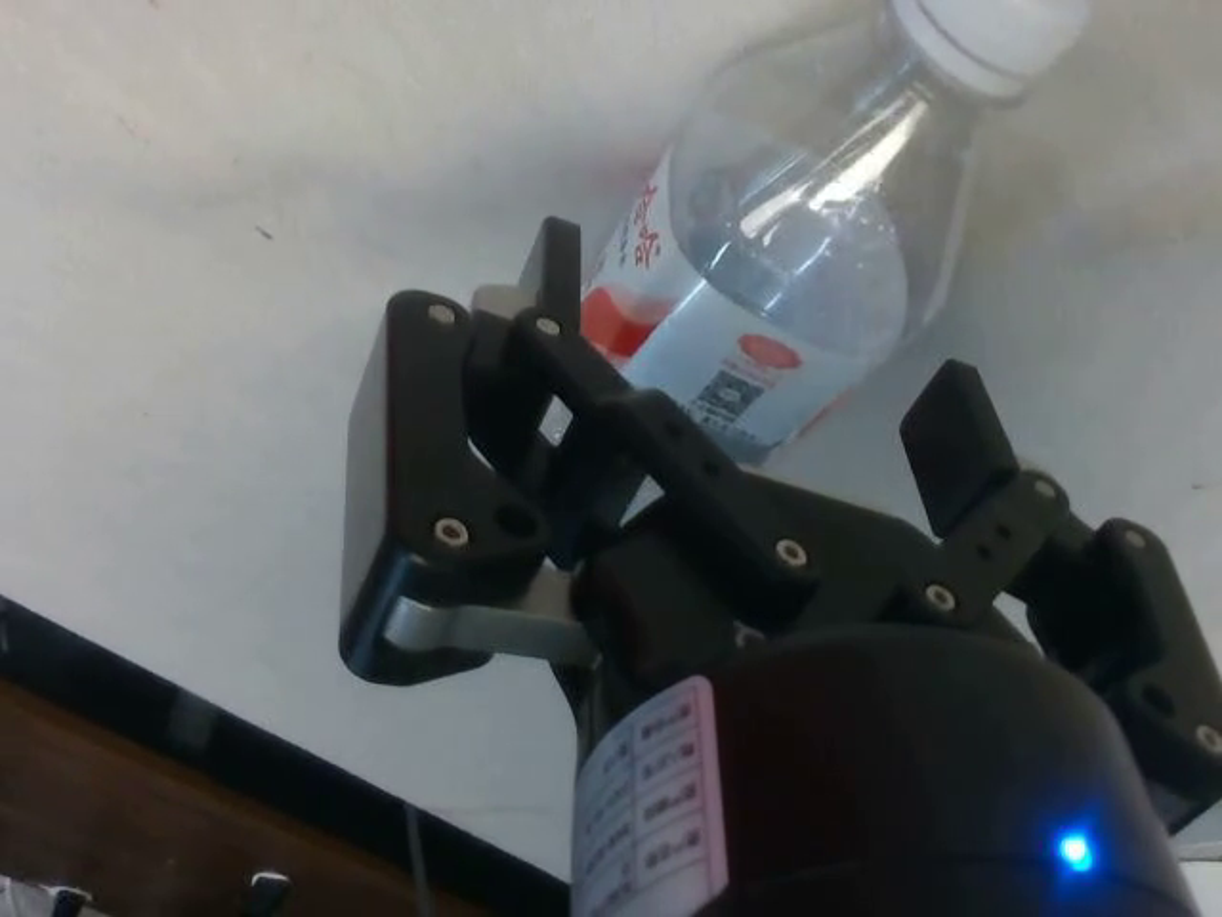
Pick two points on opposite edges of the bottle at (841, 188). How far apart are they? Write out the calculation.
Actual size ≈ 6.9 cm
Endpoints: (698, 100), (954, 259)
Size in the image = sqrt((954 - 698)^2 + (259 - 100)^2) = 301 px
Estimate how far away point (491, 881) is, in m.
0.923
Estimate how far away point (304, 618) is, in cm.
49.7
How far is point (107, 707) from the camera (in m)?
0.736
